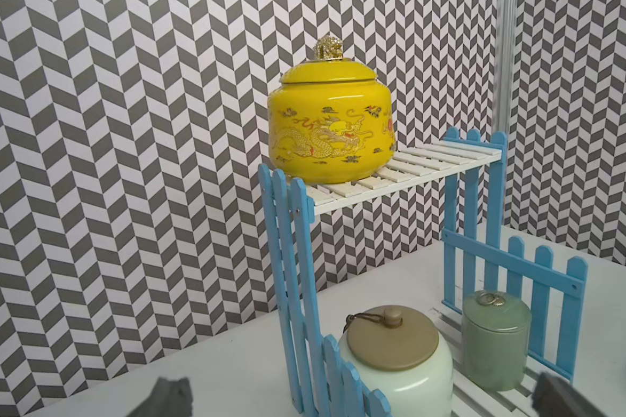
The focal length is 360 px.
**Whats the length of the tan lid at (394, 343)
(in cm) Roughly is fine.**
10

